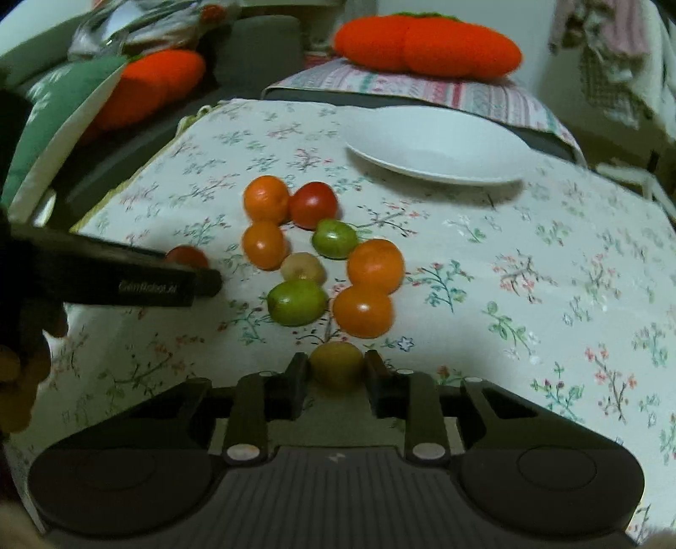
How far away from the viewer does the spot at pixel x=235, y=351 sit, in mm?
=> 179 mm.
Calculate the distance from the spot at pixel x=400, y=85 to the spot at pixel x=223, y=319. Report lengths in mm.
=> 452 mm.
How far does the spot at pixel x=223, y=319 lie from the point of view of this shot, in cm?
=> 19.5 cm.
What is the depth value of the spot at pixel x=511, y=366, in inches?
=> 6.4 in.
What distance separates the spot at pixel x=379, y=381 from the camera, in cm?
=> 10.2 cm.
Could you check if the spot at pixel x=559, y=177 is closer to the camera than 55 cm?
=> Yes.
